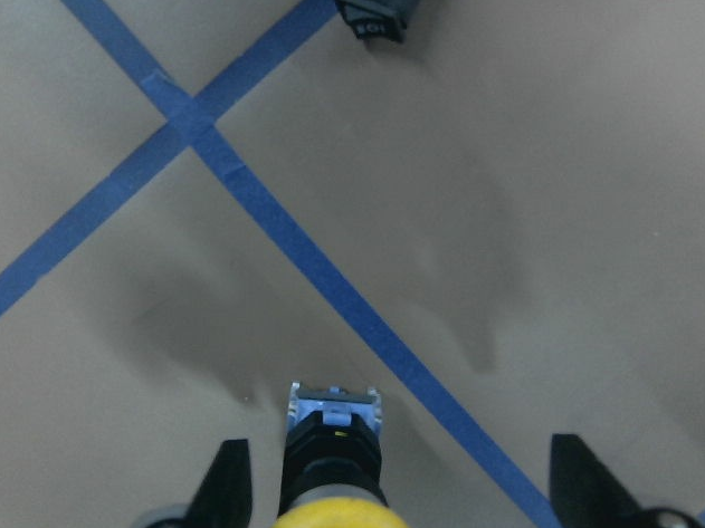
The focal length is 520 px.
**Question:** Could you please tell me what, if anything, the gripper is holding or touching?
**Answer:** The gripper doesn't appear to be holding anything, as its two dark fingers are apart with an object lying between them.

**Question:** distance from camera to the spot at (332, 463)? A rough figure will do. Don't use digits.
**Answer:** fourteen centimetres

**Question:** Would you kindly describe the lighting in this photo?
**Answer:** Dim, with soft shadows.

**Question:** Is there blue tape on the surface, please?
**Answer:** Yes, there is.

**Question:** Depth to point (425, 30), please. A rough figure will do. Don't use digits.
**Answer:** seventeen centimetres

**Question:** Is point (272, 431) less than 9 centimetres out from the lens?
**Answer:** no

